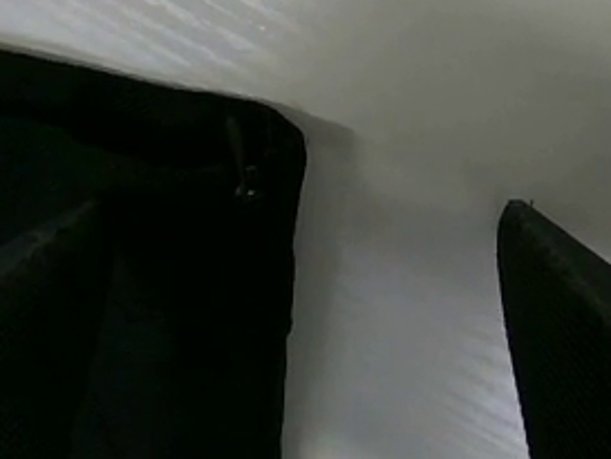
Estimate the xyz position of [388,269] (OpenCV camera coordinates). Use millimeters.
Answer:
(15, 7, 162)

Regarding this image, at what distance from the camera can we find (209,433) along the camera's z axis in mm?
184

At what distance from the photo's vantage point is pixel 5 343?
0.105 m

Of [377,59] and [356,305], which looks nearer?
[377,59]

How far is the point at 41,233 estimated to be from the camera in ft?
0.406

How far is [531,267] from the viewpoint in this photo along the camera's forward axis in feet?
0.399

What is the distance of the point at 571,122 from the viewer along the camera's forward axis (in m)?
0.141

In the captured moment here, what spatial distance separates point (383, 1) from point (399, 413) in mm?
79

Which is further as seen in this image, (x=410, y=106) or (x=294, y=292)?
(x=294, y=292)

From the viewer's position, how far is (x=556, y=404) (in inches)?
4.29

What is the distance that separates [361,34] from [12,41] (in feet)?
0.223

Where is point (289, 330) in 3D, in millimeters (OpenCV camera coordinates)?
(-3, 19, 172)

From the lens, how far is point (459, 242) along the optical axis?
15.6 cm

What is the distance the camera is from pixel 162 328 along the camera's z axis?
175 mm

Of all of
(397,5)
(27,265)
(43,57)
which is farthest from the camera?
(43,57)

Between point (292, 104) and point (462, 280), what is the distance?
0.044 m

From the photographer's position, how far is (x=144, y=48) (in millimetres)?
158

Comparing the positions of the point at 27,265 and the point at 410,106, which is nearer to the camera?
the point at 27,265

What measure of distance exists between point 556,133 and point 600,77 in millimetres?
12

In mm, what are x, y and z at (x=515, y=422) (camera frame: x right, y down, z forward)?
(39, 35, 167)

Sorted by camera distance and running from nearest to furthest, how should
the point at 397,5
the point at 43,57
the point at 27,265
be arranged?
the point at 27,265 → the point at 397,5 → the point at 43,57

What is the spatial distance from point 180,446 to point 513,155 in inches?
3.60

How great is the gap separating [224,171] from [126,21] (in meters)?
0.033
